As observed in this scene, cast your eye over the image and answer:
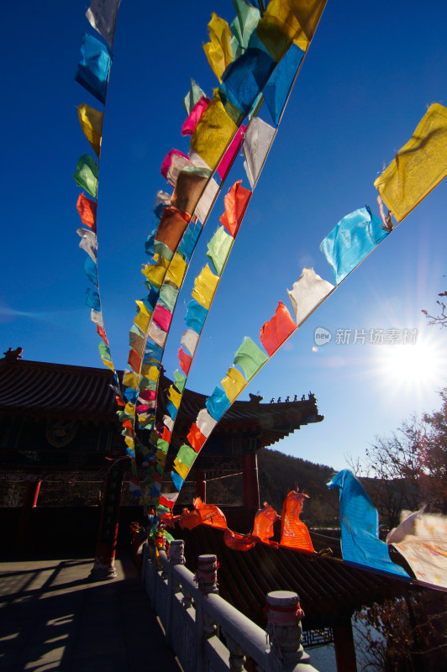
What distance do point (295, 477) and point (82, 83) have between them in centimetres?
5032

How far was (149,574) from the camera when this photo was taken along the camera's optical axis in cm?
590

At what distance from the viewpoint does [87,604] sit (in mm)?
5703

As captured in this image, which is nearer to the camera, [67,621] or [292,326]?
[292,326]

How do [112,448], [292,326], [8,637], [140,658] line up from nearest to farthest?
1. [292,326]
2. [140,658]
3. [8,637]
4. [112,448]

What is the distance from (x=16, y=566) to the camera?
909 centimetres

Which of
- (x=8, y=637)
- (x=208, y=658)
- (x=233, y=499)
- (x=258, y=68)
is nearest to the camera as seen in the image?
(x=258, y=68)

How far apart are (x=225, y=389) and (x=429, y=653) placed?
1050 cm

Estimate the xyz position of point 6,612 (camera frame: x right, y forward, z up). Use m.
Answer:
(-3.46, 5.29, -4.41)

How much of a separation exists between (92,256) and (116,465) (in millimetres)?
6879

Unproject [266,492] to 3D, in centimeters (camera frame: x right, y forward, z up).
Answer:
(522, 4003, -1889)

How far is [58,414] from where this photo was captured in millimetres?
8000

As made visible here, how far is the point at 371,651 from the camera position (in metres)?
11.6

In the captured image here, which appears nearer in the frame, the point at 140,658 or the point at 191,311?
the point at 191,311

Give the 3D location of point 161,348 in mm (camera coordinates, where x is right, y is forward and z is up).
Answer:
(-761, 4094, -150)

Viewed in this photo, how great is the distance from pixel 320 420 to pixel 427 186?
29.7ft

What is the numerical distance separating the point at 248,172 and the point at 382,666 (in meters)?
14.2

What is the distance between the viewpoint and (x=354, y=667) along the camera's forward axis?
21.1ft

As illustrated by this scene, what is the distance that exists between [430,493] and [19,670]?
14.8 meters

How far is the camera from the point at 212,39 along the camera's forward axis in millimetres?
1805

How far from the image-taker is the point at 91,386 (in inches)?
443

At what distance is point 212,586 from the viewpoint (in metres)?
2.94

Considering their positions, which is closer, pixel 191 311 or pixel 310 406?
pixel 191 311
